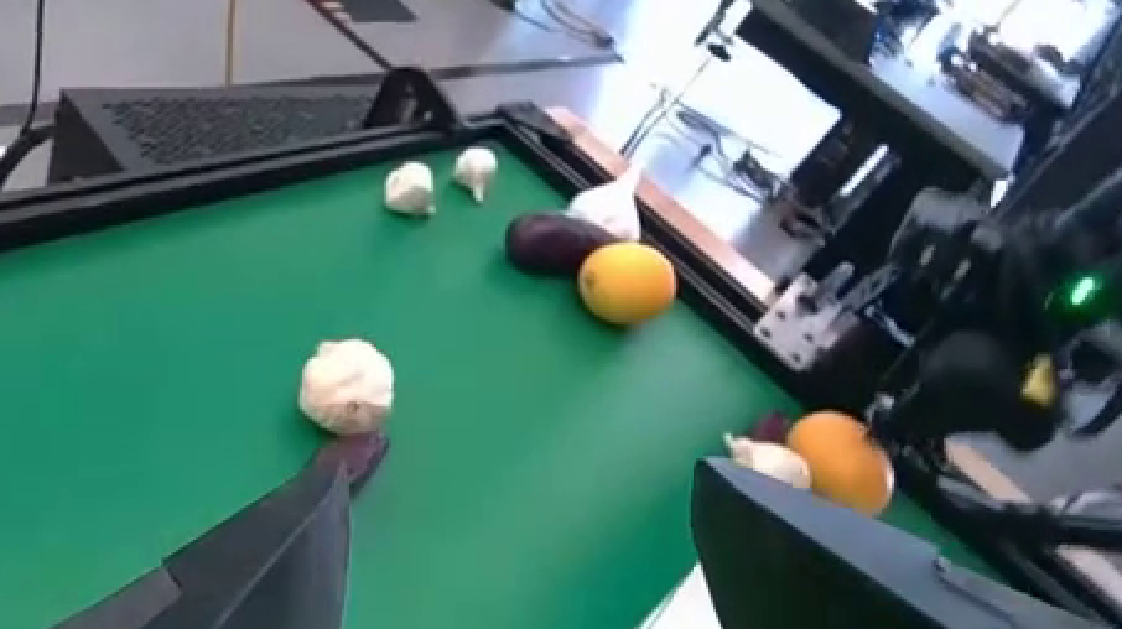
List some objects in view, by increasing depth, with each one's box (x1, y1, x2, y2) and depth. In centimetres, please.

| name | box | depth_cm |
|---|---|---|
| white garlic bulb | [297, 339, 394, 436] | 37.5 |
| white garlic bulb | [384, 161, 436, 218] | 55.1 |
| orange fruit | [577, 243, 676, 327] | 56.7 |
| purple eggplant | [505, 213, 617, 277] | 58.2 |
| white garlic bulb | [453, 146, 498, 203] | 61.6 |
| white garlic bulb | [567, 166, 641, 240] | 64.1 |

